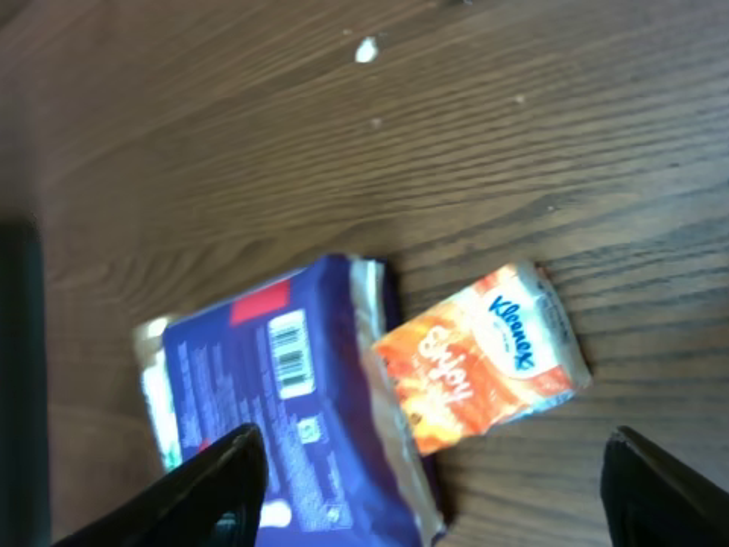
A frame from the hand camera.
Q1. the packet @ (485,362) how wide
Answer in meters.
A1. approx. 0.051 meters

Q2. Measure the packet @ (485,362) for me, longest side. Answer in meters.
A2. approx. 0.074 meters

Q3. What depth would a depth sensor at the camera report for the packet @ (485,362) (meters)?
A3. approx. 0.187 meters

